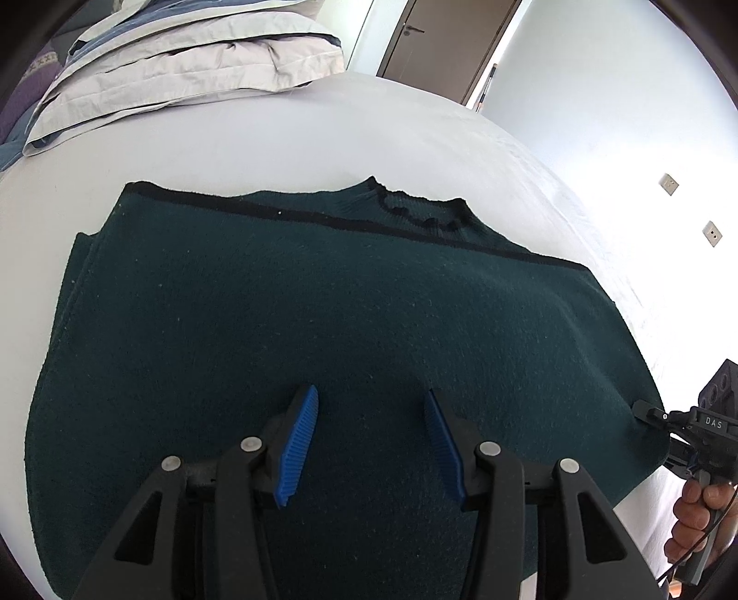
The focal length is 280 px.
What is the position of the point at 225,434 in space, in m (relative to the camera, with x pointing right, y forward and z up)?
(-0.059, 0.098, -0.048)

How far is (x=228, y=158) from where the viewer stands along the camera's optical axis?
0.233 meters

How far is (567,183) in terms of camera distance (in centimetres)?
139.6

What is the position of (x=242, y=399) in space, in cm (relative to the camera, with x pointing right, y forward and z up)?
(-5.4, 10.8, -3.4)

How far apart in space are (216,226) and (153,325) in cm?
7.5

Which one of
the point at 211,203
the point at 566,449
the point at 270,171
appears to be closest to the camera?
the point at 566,449

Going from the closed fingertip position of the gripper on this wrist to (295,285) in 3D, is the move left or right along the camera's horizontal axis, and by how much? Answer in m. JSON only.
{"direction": "left", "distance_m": 0.038}

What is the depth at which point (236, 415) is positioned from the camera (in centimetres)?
10.3

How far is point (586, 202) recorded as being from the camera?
4.180 ft

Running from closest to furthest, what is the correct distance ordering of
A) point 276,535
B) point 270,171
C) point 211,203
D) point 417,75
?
point 276,535 < point 211,203 < point 270,171 < point 417,75

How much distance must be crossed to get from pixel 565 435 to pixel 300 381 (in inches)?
6.19

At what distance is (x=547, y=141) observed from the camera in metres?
1.462

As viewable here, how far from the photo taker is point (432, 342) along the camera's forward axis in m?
0.144

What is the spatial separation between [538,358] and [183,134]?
0.442 m

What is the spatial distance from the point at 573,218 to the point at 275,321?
0.636 meters

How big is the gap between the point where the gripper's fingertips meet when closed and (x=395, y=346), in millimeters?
25

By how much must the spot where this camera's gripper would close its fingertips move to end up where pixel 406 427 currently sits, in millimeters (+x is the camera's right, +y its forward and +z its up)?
(16, -13, -13)

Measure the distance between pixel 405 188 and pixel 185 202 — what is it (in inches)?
8.82

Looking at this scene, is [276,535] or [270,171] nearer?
[276,535]

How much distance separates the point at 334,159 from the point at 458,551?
1.156 ft

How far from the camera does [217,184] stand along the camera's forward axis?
0.671 ft

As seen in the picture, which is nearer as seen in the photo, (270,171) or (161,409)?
(161,409)

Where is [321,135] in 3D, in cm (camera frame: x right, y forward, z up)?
(-6.5, 31.8, 24.1)

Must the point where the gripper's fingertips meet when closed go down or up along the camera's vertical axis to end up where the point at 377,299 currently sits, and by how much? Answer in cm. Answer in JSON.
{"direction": "up", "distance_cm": 4.4}

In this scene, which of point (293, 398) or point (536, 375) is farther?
point (536, 375)

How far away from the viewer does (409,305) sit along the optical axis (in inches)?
6.01

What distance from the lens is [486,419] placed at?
0.127 metres
